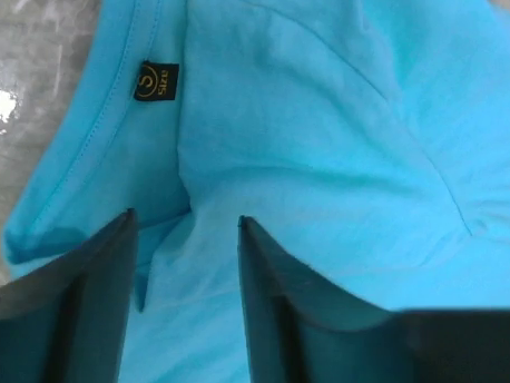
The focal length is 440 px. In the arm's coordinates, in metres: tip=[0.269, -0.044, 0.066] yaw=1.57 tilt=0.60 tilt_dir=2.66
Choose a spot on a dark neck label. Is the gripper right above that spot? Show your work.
Dark neck label: pixel (157, 80)
Going straight down, the gripper lands at: (157, 171)
Error right in the picture ≈ 0.000 m
Error up in the picture ≈ 0.042 m
Picture right, in the arm's axes = (cos(yaw), sin(yaw)) = (cos(1.57), sin(1.57)) = (0.001, 1.000)
Picture up, in the arm's axes = (-sin(yaw), cos(yaw)) = (-1.000, 0.001)
Move = error right × picture right + error up × picture up = 0.000 × (0.001, 1.000) + 0.042 × (-1.000, 0.001) = (-0.042, 0.000) m
Target = tip + move = (0.269, -0.044) + (-0.042, 0.000) = (0.227, -0.044) m
Length of the move = √((-0.042)² + 0.000²) = 0.042 m
Lined up (within 0.02 m)? 0.042 ≥ 0.02, so no
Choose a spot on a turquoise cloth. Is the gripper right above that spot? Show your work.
Turquoise cloth: pixel (363, 108)
Going straight down, the gripper lands at: (157, 171)
Error right in the picture ≈ 0.098 m
Error up in the picture ≈ 0.026 m
Picture right, in the arm's axes = (cos(yaw), sin(yaw)) = (cos(1.57), sin(1.57)) = (0.001, 1.000)
Picture up, in the arm's axes = (-sin(yaw), cos(yaw)) = (-1.000, 0.001)
Move = error right × picture right + error up × picture up = 0.098 × (0.001, 1.000) + 0.026 × (-1.000, 0.001) = (-0.026, 0.098) m
Target = tip + move = (0.269, -0.044) + (-0.026, 0.098) = (0.243, 0.054) m
Length of the move = √((-0.026)² + 0.098²) = 0.101 m
Lined up (within 0.02 m)? 0.101 ≥ 0.02, so no
